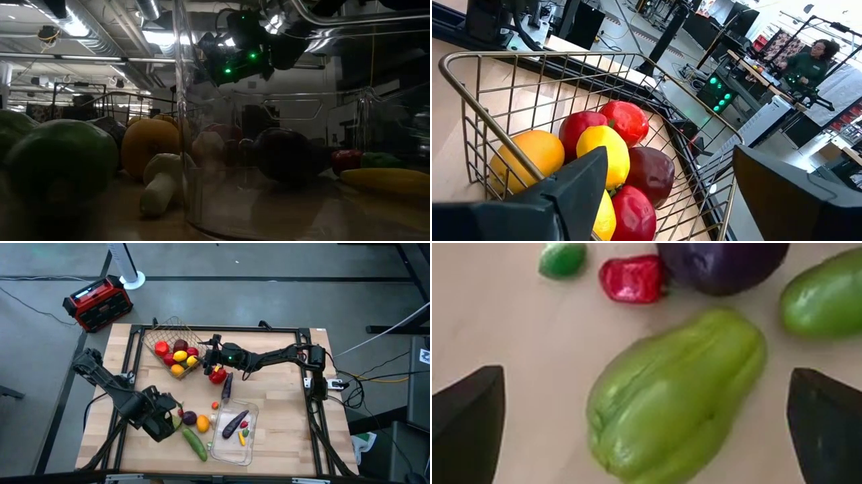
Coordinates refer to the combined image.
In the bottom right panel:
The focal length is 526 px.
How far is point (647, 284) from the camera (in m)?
0.269
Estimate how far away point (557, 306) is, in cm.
30.3
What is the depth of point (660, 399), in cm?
23.7
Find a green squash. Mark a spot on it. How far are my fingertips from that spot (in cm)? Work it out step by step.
Where the fingertips would meet: at (630, 393), depth ~ 11.0 cm
Green squash: at (675, 399), depth ~ 23.7 cm
Ahead = object depth - fingertip depth = 23.7 - 11.0 = 12.7 cm
Right of the fingertips ~ 3.2 cm
Down from the fingertips ~ 2.5 cm
Straight-line distance = sqrt(ahead**2 + right**2 + down**2) = sqrt(12.7**2 + 3.2**2 + 2.5**2) = 13.3 cm
